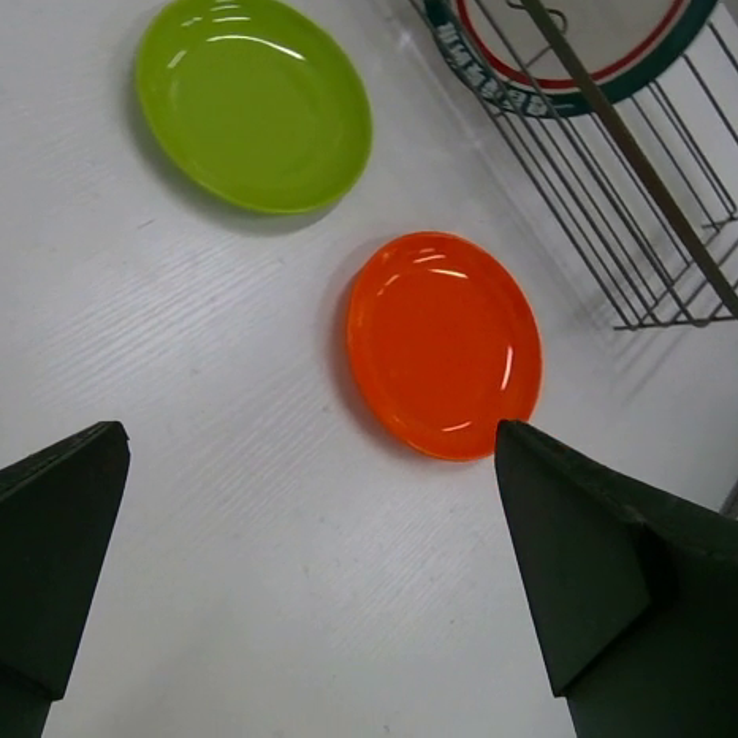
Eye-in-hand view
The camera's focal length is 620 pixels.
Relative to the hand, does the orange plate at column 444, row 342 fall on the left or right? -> right
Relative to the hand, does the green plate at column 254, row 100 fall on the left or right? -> left
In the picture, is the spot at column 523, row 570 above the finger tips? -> no
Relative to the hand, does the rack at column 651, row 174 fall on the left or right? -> right
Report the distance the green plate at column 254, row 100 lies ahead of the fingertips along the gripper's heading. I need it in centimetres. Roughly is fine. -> ~29 centimetres
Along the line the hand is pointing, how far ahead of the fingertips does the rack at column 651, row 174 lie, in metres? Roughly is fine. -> ~0.24 metres
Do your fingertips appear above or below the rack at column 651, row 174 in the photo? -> below
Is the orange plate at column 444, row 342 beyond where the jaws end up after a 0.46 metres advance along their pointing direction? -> no
